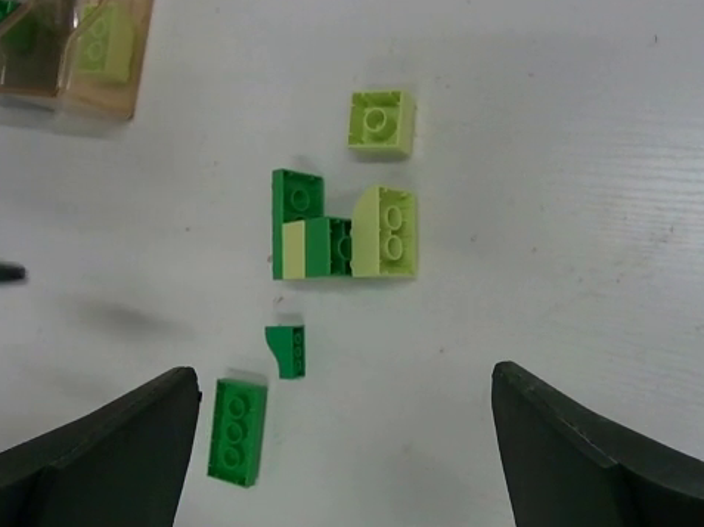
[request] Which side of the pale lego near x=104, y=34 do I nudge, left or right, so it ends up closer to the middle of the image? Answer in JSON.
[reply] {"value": "left"}
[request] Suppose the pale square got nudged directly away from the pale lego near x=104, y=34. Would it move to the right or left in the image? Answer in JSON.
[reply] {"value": "right"}
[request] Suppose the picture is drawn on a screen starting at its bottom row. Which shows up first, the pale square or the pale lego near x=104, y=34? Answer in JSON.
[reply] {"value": "the pale square"}
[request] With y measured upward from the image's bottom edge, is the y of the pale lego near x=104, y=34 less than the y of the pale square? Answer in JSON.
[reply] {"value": "no"}
